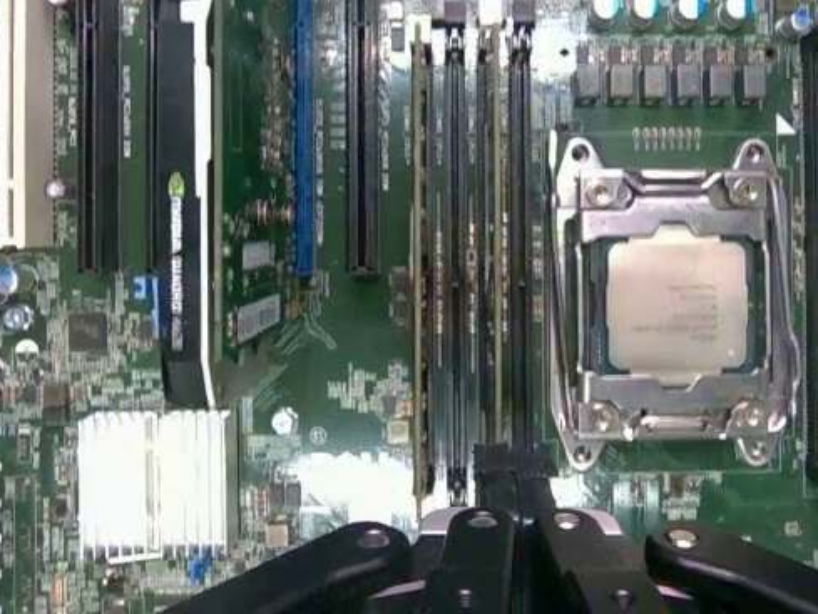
How broad is the silver heatsink located at x=156, y=482, in millimetres? A rough figure will do. Use a full sentence.
The width across the silver heatsink located at x=156, y=482 works out to 43 millimeters.
Could you estimate how far the motherboard located at x=340, y=382 is from the camera, in millimetres? A rough figure will do. Use a full sentence.
The camera is separated from the motherboard located at x=340, y=382 by 207 millimeters.
From where this photo was taken, how far away is the CPU socket located at x=676, y=303, in millimetres? A rough figure will do. Use a full sentence.
From the lens, the CPU socket located at x=676, y=303 is about 202 millimeters away.
Checking: how far is the silver heatsink located at x=156, y=482 from my camera right now, in millimetres? A rough figure will do. Use a full sentence.
In camera coordinates, the silver heatsink located at x=156, y=482 has a depth of 196 millimeters.
